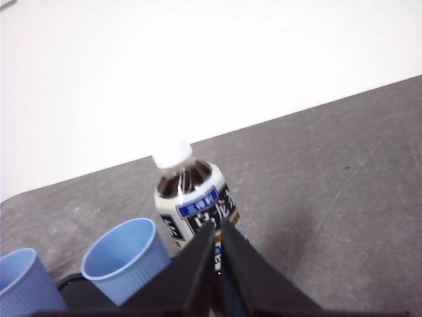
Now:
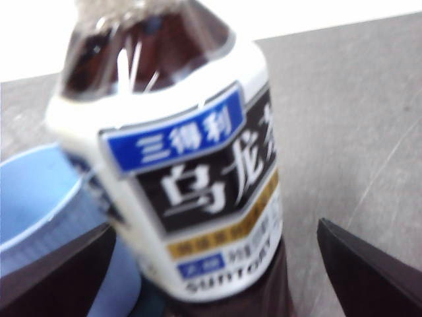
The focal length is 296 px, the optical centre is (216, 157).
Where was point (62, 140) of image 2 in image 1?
[163, 210]
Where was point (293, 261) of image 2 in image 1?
hidden
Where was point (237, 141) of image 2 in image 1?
[216, 203]
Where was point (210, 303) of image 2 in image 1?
[219, 272]
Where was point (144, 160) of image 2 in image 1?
[189, 213]
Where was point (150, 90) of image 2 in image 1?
[189, 192]
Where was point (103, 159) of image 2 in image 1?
[177, 214]
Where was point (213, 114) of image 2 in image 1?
[207, 197]
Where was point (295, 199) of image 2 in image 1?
[277, 236]
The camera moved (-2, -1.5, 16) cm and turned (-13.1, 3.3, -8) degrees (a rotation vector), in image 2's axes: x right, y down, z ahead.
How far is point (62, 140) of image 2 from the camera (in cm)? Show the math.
Same point in image 1: (163, 210)
Lens distortion: small
With the camera's turn undone = (163, 210) rotated by (13.1, -3.3, 8) degrees = (144, 133)
Shift in x = 144 - 62 = 82 px
Pixels from centre = 144 - 216 = -72 px
Depth = (focal length · move right - pixels from centre · move ahead) / shift = (296 · (-2) - (-72) · 16) / 82 = (-592 - (-1152)) / 82 = 560 / 82 = 6.8 cm
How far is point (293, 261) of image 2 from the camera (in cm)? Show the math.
Same point in image 1: hidden, so can't triangulate
Estimated depth ≈ 21.2 cm
